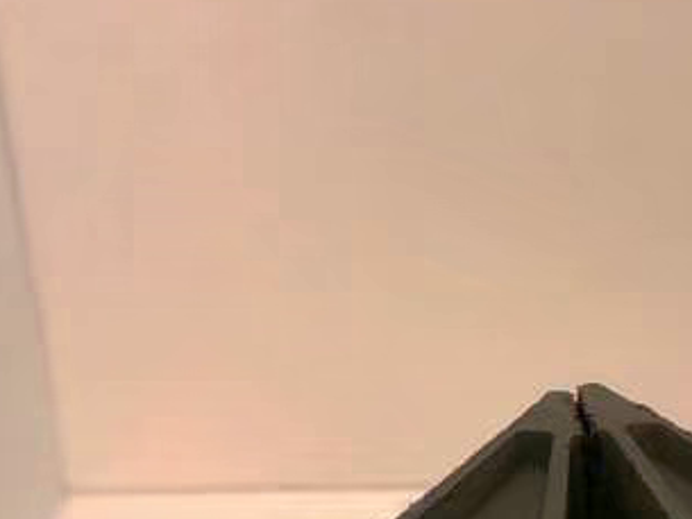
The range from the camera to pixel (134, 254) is 64.7 centimetres.
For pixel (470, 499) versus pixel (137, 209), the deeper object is pixel (137, 209).
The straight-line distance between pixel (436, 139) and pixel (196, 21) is 15.2 centimetres.
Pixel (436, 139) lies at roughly 58.9 centimetres from the camera.
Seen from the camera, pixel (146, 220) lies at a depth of 63.6 centimetres.
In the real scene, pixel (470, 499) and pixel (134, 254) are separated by 56.7 centimetres, point to point.
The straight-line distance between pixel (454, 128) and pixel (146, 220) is 20.1 centimetres.
